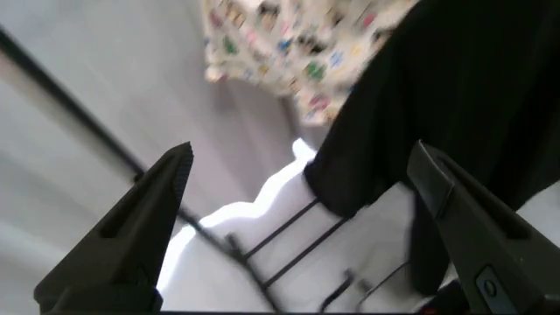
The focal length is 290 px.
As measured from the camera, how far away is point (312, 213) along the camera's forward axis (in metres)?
1.264

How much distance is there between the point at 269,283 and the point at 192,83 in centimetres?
80.5

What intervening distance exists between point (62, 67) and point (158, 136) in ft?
0.970

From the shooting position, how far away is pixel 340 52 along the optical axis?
619 millimetres

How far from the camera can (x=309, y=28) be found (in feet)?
1.852

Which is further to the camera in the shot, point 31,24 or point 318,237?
point 318,237

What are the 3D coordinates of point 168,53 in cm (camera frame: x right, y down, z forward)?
(-29.0, -28.3, 74.1)

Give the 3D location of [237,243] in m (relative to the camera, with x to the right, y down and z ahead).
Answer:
(-0.181, 0.360, 1.244)

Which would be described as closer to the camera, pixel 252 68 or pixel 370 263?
pixel 252 68

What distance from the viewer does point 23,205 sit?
746 millimetres

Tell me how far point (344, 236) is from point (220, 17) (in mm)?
937

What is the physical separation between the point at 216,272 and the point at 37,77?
3.398ft

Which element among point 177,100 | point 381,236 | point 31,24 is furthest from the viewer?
point 381,236

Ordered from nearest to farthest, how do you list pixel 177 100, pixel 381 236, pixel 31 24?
pixel 31 24, pixel 177 100, pixel 381 236

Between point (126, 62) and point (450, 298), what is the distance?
1032 millimetres

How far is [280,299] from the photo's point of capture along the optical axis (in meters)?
1.097

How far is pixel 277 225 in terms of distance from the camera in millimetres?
1267

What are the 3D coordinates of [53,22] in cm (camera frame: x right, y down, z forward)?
(-46.7, -28.9, 58.1)

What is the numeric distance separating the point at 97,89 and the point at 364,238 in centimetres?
105.1

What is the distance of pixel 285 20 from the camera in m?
0.561

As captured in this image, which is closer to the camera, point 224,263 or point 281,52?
point 281,52

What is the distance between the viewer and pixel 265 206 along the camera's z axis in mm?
1307

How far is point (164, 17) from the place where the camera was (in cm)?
68.7
